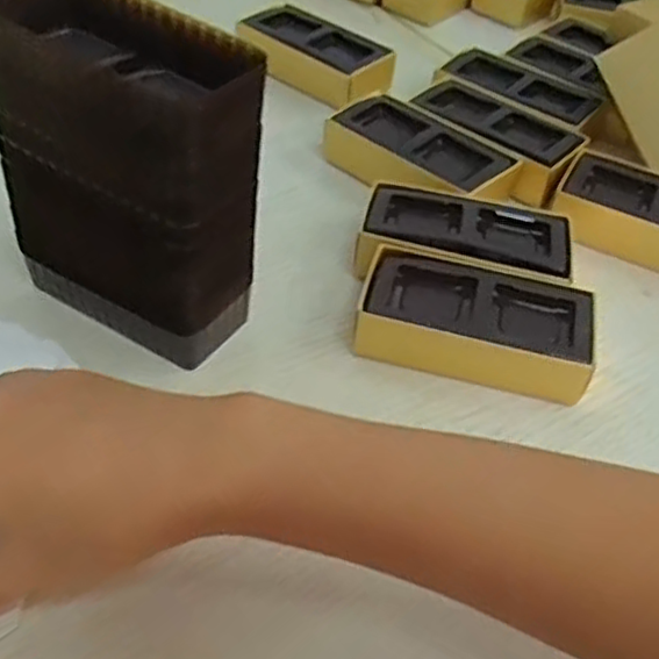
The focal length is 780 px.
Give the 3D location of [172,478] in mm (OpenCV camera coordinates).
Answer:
(-47, 45, 237)

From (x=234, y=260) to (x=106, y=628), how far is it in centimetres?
16.7

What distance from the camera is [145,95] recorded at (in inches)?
11.37

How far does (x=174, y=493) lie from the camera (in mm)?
236

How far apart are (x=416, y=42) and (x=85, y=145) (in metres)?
0.443

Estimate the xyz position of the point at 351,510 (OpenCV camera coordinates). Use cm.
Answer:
(0.7, 5.5, 23.5)

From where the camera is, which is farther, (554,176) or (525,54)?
(525,54)

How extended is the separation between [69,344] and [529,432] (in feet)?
0.759

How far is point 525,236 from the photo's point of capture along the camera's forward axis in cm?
43.7

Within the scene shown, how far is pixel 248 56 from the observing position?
319 millimetres

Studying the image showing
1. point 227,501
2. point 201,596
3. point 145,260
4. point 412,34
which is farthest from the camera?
point 412,34

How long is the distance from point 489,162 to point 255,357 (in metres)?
0.205

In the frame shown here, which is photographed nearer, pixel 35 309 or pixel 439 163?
pixel 35 309

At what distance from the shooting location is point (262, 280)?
0.438 metres

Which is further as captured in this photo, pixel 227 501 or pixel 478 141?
pixel 478 141

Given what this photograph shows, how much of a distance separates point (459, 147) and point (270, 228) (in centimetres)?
13.3

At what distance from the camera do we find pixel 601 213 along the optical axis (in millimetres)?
456

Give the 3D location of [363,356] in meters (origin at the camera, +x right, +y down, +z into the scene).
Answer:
(0.017, 0.014, 0.396)

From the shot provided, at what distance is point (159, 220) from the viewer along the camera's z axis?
1.063ft

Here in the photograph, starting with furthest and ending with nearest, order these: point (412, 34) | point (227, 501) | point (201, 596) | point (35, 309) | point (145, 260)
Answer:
point (412, 34) → point (35, 309) → point (145, 260) → point (201, 596) → point (227, 501)

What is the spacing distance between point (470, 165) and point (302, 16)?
0.217 m

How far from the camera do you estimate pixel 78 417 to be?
246mm

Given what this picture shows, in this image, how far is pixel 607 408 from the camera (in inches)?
14.93
